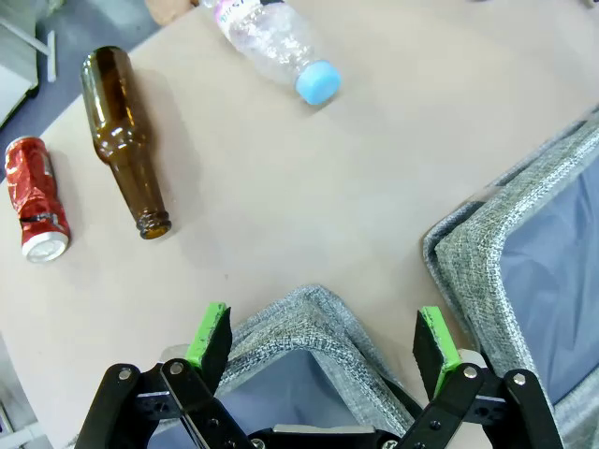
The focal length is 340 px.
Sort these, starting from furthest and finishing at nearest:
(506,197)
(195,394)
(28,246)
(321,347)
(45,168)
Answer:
(45,168) → (28,246) → (506,197) → (321,347) → (195,394)

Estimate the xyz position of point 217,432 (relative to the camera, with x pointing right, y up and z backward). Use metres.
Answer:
(-0.020, -0.049, -0.071)

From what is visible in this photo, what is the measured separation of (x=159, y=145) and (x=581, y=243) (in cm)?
37.5

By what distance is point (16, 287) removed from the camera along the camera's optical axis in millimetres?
305

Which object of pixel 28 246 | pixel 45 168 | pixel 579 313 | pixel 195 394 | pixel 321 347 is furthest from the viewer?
pixel 45 168

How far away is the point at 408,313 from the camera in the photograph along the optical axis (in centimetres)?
23.5

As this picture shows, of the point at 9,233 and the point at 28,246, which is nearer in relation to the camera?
the point at 28,246

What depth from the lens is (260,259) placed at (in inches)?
10.15

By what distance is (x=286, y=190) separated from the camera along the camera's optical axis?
259 mm

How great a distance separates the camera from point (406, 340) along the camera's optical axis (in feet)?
0.765

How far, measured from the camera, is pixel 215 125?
0.901 feet

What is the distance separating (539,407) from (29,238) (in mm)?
376

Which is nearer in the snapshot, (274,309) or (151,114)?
(274,309)

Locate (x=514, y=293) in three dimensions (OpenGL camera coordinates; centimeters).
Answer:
(16.0, -4.8, -21.5)

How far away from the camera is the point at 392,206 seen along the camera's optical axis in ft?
0.805

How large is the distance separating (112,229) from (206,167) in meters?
0.109

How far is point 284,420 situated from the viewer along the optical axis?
0.234 metres

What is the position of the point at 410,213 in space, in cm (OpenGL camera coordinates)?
(8.2, 1.2, -24.3)

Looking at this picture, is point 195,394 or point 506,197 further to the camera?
point 506,197

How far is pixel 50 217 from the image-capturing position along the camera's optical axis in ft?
0.891

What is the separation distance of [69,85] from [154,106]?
1.151 metres

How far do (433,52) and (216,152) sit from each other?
206mm

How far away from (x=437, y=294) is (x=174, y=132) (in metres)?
0.256
